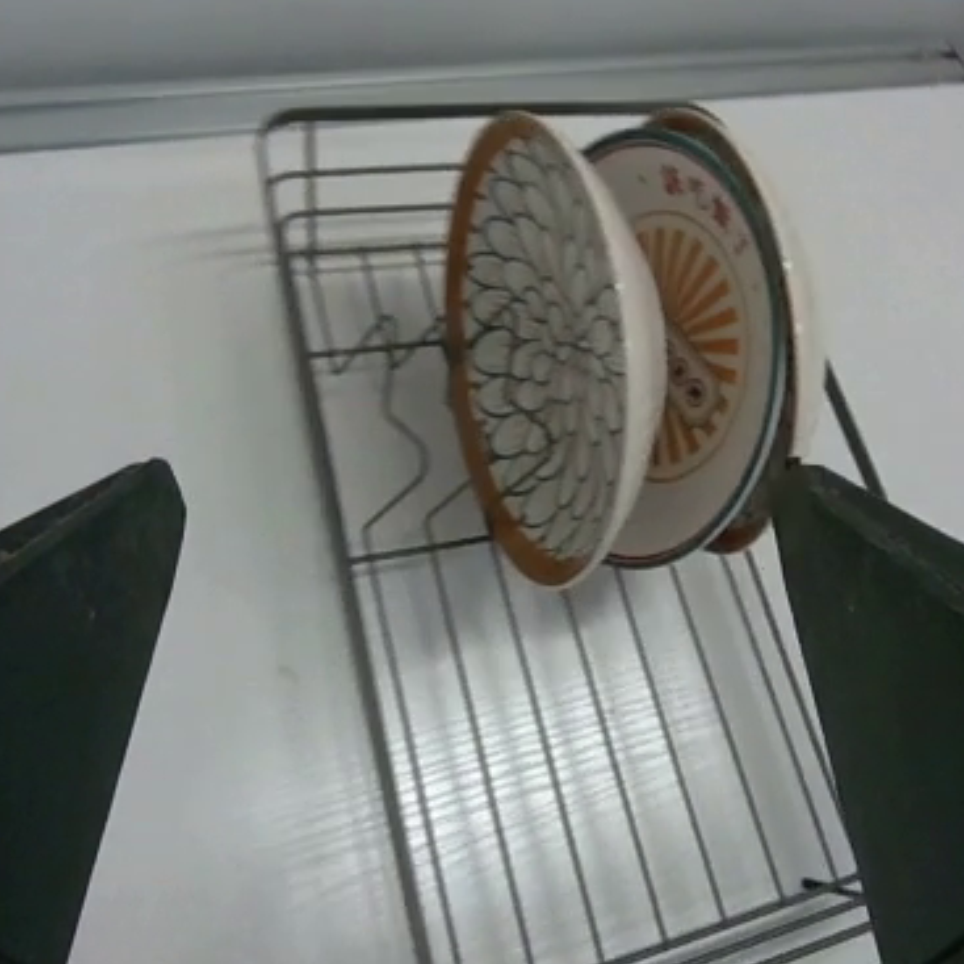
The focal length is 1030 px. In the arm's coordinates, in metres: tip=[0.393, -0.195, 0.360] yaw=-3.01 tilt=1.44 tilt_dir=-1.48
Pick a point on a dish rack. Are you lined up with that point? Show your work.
Dish rack: pixel (605, 768)
Going straight down, the gripper lands at: (261, 830)
Offset right in the picture ≈ 0.155 m
Offset up in the picture ≈ 0.032 m
Picture right, in the arm's axes = (cos(yaw), sin(yaw)) = (cos(-3.01), sin(-3.01)) = (-0.991, -0.131)
Picture up, in the arm's axes = (-sin(yaw), cos(yaw)) = (0.131, -0.991)
Move = offset right · picture right + offset up · picture up = 0.155 · (-0.991, -0.131) + 0.032 · (0.131, -0.991) = (-0.149, -0.052) m
Goal = tip + move = (0.393, -0.195) + (-0.149, -0.052) = (0.244, -0.247) m
Distance to move = √((-0.149)² + (-0.052)²) = 0.158 m
Lined up (within 0.02 m)? 0.158 ≥ 0.02, so no
